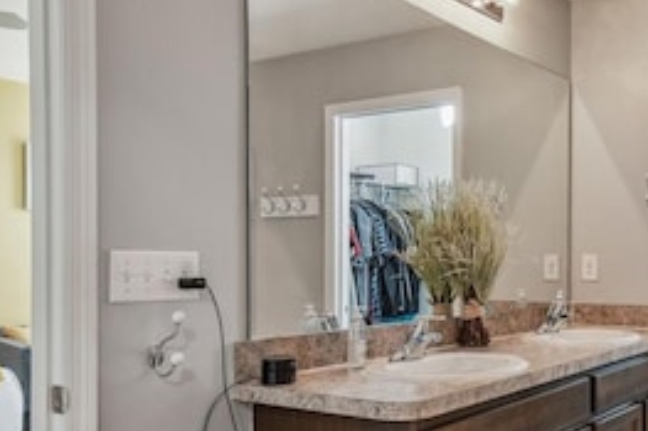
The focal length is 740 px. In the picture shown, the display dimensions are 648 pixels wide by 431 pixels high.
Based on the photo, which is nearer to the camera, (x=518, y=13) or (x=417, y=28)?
(x=417, y=28)

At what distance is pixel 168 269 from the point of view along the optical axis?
184 cm

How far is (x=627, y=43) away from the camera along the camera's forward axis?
322 centimetres

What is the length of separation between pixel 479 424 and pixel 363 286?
29.1 inches

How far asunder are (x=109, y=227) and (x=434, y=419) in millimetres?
835

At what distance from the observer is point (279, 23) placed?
2.14 meters

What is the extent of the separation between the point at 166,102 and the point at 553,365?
128cm

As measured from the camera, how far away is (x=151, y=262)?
71.1 inches

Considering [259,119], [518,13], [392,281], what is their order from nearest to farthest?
1. [259,119]
2. [392,281]
3. [518,13]

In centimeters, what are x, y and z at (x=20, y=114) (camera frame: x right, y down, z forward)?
(-208, -72, 605)

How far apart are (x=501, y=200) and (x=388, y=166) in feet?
2.06

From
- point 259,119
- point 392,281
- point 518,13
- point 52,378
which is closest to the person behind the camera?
point 52,378

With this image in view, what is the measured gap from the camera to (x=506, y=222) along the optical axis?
2972 millimetres

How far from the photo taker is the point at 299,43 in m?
2.22

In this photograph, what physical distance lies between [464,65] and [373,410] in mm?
1607

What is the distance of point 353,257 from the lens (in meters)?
2.43

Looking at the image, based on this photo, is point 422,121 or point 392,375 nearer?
point 392,375

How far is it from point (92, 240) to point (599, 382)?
1633mm

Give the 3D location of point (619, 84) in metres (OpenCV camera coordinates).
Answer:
(1.37, -0.62, 3.24)

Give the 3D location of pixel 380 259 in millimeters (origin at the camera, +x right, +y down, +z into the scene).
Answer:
(205, 151, 2537)

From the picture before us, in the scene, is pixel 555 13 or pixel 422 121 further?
pixel 555 13

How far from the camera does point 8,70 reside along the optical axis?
576cm

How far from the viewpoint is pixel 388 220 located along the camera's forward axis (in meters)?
2.59
